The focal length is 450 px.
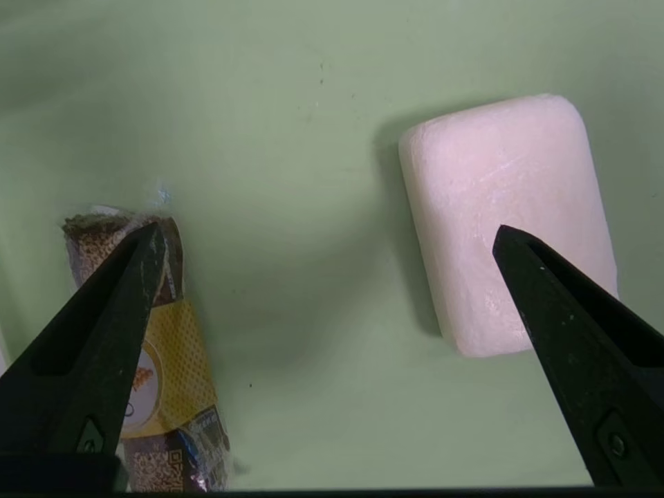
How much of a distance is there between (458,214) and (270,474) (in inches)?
5.08

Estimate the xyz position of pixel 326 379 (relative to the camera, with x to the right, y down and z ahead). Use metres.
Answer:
(-0.003, 0.054, 0.184)

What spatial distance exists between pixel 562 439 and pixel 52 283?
221mm

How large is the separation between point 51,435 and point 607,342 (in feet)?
0.31

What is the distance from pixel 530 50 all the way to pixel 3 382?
0.670 feet

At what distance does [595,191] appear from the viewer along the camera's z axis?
0.524ft

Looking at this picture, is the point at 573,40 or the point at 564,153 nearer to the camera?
the point at 564,153

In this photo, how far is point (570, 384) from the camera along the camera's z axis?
0.307 feet

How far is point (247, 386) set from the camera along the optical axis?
182 mm

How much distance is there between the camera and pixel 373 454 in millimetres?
185

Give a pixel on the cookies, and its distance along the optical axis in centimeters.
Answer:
(157, 346), 14.8 centimeters

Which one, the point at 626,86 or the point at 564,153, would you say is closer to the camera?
the point at 564,153

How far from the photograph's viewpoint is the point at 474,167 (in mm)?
157

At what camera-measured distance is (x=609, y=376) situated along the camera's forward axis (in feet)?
0.27

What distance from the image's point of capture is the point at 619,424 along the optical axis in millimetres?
80

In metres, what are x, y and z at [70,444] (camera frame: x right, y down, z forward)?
(-0.040, 0.030, 0.065)

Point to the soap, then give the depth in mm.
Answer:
(496, 208), 158 mm

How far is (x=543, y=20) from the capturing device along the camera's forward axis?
0.608ft
